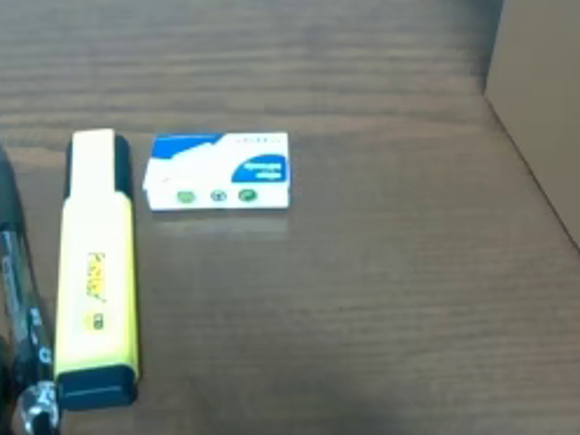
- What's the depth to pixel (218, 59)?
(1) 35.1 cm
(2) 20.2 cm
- 1
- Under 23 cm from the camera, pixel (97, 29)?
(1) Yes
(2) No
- 2
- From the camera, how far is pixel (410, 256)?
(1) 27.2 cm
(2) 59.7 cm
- 1
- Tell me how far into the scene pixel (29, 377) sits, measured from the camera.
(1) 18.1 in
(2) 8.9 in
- 2
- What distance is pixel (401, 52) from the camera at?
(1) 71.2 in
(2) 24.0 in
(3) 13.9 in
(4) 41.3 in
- 3
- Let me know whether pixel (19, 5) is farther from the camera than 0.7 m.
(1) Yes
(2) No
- 2
